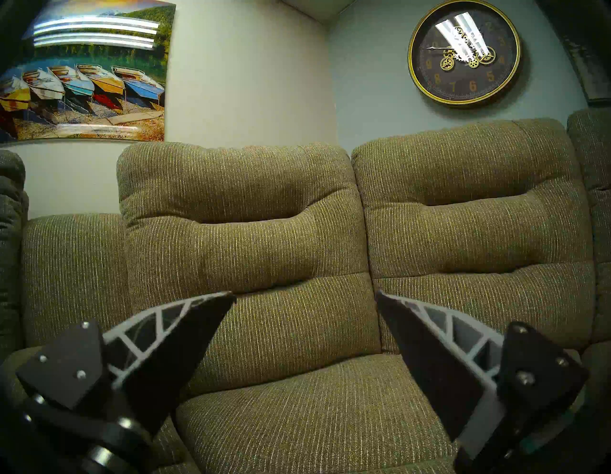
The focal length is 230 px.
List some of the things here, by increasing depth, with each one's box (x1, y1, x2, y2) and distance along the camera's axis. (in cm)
brown fabric couch: [2, 119, 611, 474], 53.6 cm
colorful boat painting: [76, 64, 125, 95], 76.6 cm
colorful boat painting: [112, 66, 165, 102], 84.9 cm
round wall clock: [408, 0, 521, 105], 91.8 cm

